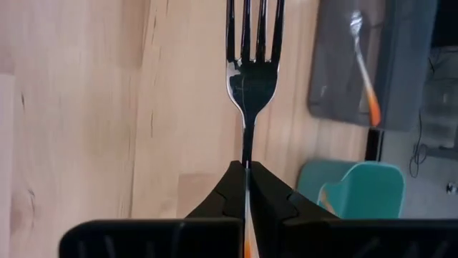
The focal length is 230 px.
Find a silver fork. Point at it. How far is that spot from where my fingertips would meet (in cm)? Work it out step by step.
Where the fingertips would meet: pixel (249, 169), depth ≈ 10.9 cm
Silver fork: pixel (252, 74), depth ≈ 9.2 cm
Forward = object depth - fingertip depth = 9.2 - 10.9 = -1.7 cm
Right of the fingertips ≈ -0.1 cm
Down from the fingertips ≈ -4.0 cm
Straight-line distance = √(forward² + right² + down²) = √((-1.7)² + (-0.1)² + (-4.0)²) = 4.3 cm
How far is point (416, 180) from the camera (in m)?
2.314
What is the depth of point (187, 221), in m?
0.035
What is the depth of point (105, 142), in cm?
21.3
